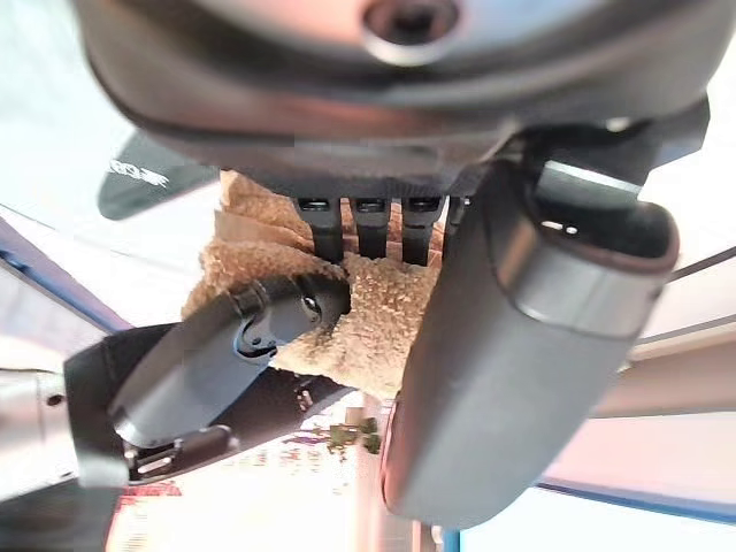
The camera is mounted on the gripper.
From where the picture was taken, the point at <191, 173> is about 16.9 inches away.
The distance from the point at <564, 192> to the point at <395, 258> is 4.7 inches.
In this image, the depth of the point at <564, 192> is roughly 2.1 inches.
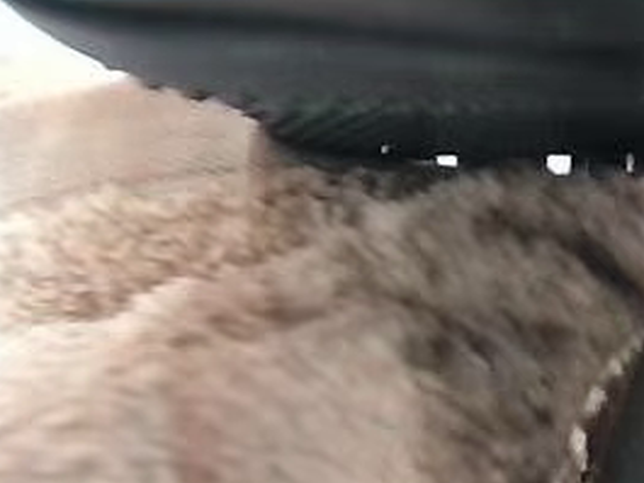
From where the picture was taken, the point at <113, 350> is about 3.5 inches away.
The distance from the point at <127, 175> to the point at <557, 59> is 2.3 inches.
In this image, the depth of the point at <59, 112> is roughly 4.1 inches.
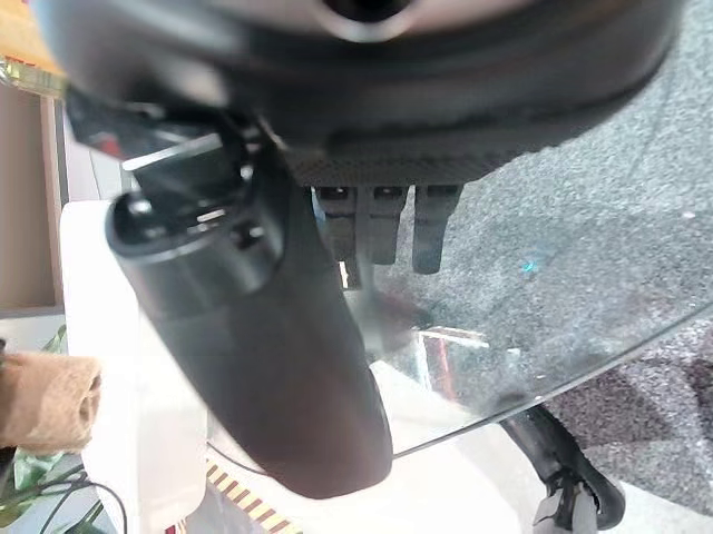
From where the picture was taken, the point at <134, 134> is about 2.2 inches away.
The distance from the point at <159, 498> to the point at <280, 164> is 17.1 inches.
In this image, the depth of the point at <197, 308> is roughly 2.4 inches.
